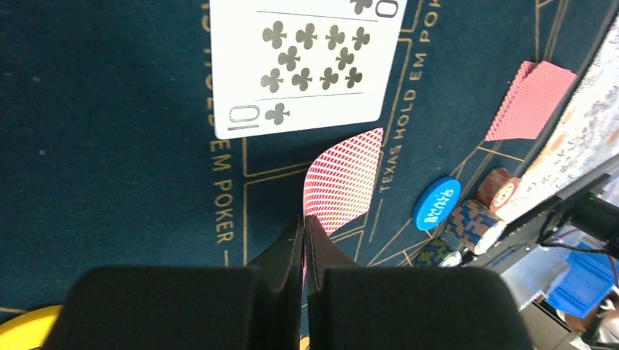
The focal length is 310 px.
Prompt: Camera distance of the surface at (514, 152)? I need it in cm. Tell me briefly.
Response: Roughly 29.5cm.

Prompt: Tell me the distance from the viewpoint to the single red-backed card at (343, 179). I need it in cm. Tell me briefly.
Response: 17.7cm, roughly.

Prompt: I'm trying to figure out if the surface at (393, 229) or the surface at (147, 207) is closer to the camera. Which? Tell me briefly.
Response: The surface at (147, 207), I think.

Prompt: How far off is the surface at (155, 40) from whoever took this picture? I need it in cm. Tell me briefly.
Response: Looks like 9.8cm.

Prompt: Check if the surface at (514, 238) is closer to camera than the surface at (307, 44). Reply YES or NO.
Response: NO

